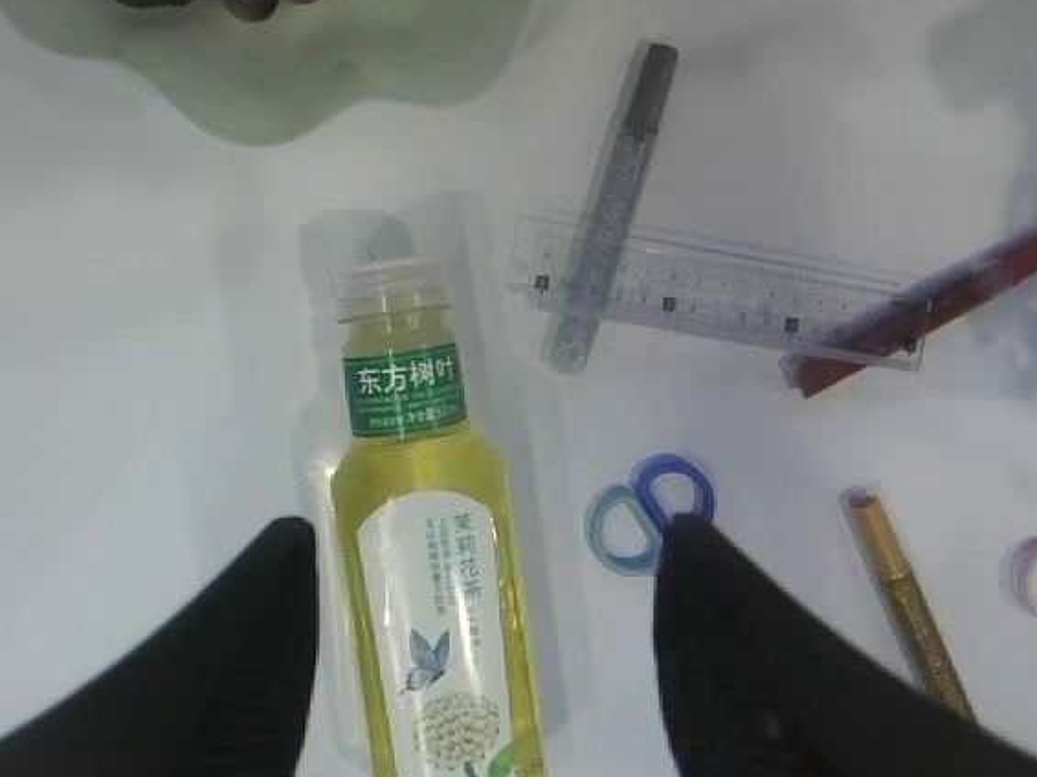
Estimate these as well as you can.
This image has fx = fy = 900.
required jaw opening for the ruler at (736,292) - 38 millimetres
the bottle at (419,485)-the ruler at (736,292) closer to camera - the bottle
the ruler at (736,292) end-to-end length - 169 millimetres
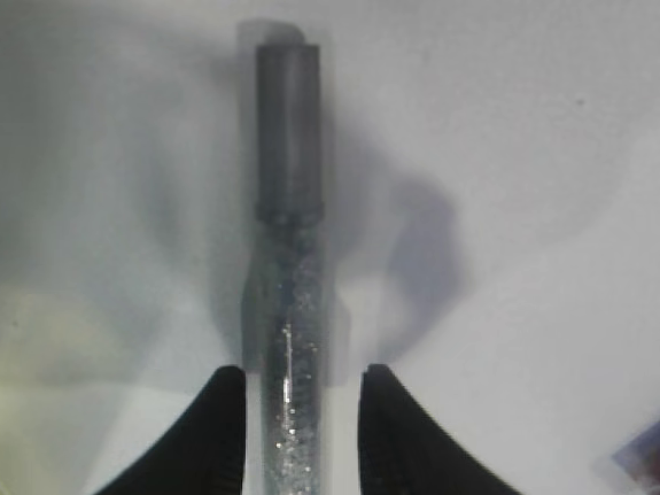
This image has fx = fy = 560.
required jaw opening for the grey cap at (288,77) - 12 millimetres
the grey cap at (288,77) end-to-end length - 34 millimetres
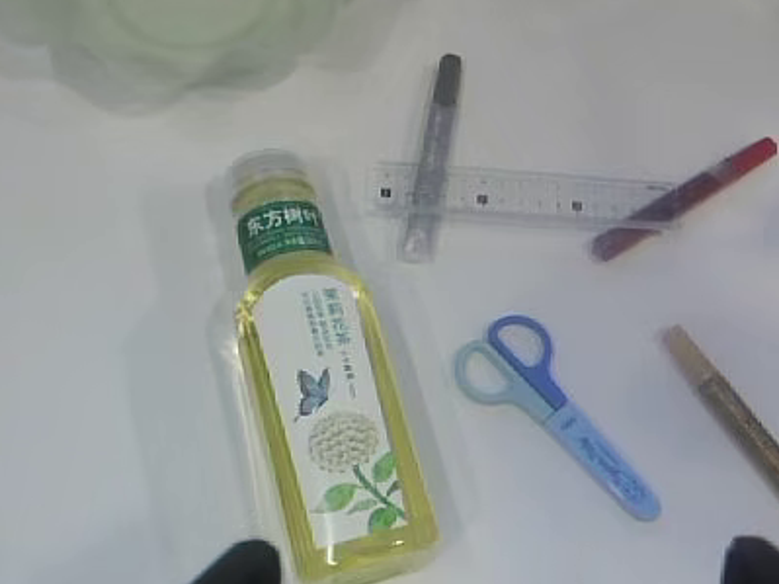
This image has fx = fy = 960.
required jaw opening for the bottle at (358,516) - 59 millimetres
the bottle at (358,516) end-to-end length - 202 millimetres
